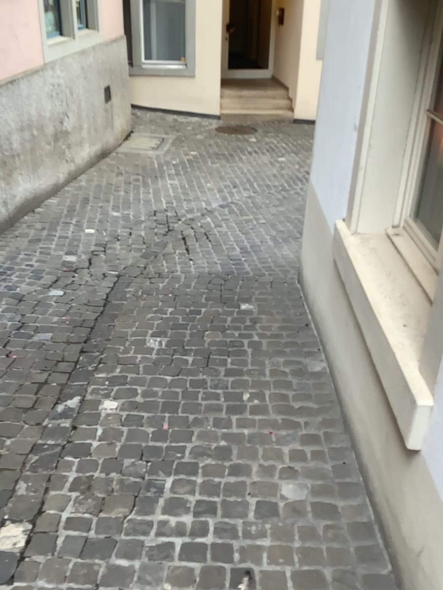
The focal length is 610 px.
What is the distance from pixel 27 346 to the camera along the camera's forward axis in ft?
10.7

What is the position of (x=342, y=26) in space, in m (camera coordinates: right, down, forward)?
(0.56, -1.23, 2.77)

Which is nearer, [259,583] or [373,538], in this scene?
[259,583]

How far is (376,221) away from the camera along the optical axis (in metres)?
2.61

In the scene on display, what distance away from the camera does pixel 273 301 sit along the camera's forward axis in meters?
3.85

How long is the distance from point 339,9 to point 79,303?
2.23 metres

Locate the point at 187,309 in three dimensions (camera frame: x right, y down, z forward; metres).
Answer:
(-0.21, 0.09, 3.74)

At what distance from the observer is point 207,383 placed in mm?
2953

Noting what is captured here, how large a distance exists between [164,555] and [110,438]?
688mm

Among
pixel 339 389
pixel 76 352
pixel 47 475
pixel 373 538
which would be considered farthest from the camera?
pixel 76 352

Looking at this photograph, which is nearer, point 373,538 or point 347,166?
point 373,538

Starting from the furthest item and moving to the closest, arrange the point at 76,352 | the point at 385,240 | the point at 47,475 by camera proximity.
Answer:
1. the point at 76,352
2. the point at 385,240
3. the point at 47,475

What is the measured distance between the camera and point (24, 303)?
12.3 ft

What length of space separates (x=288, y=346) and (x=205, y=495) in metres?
1.22

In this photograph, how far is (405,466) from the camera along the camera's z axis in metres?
1.81

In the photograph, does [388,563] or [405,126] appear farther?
[405,126]

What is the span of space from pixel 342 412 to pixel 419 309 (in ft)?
2.85

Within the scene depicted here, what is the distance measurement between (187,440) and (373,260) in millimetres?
1054

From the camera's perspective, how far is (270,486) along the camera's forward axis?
7.44 ft

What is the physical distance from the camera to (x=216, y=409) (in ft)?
9.03

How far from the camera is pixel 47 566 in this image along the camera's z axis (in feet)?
6.30

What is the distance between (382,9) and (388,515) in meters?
1.80

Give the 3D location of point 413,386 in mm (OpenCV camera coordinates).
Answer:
(523, 249, 1665)
